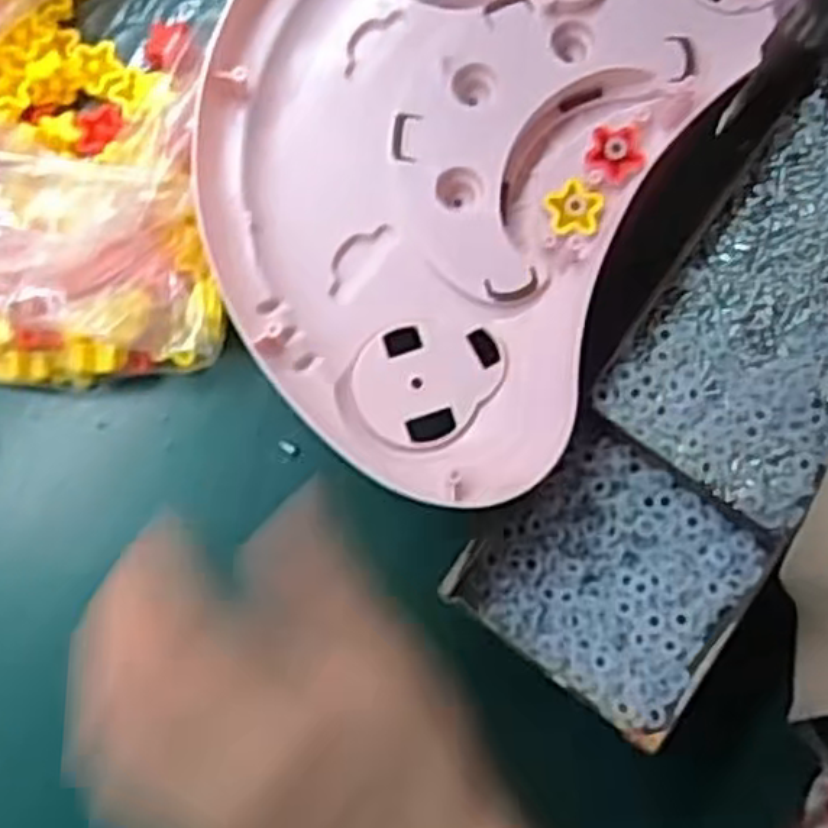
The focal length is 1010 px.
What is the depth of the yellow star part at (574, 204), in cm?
45.9
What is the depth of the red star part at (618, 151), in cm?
46.3
